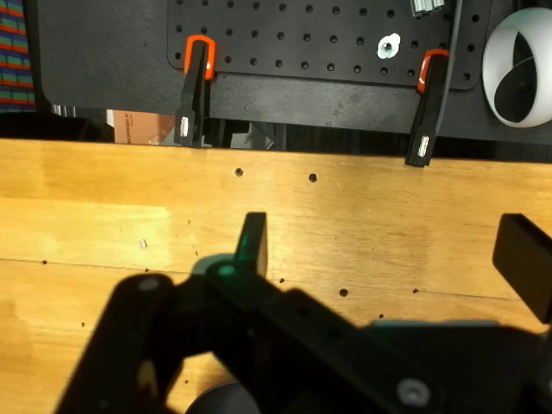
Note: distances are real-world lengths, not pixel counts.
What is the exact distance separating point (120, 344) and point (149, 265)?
459 mm

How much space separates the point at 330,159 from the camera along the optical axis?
0.46 m

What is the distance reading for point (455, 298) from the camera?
0.46m

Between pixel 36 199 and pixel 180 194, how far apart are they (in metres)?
0.19

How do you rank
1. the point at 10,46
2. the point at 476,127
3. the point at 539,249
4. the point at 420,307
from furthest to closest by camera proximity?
the point at 10,46
the point at 420,307
the point at 476,127
the point at 539,249

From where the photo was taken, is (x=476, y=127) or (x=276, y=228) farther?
(x=276, y=228)

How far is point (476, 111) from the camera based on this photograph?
0.43 metres

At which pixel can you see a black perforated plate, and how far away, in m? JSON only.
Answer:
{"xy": [311, 40], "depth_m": 0.437}

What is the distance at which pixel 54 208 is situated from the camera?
542 mm

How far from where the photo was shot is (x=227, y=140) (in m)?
0.53

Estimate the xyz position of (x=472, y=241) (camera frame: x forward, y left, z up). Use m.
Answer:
(0.447, -0.215, -0.038)

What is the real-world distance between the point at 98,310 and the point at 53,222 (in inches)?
4.84

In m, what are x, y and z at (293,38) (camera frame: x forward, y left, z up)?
(0.441, -0.019, 0.176)

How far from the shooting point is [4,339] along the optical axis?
1.944ft

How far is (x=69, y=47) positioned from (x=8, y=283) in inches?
12.27

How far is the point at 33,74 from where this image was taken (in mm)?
1103

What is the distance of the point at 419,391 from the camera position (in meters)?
0.07

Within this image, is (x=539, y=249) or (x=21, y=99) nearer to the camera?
(x=539, y=249)

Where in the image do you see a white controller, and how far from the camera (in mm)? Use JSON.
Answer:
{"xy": [535, 69], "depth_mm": 364}
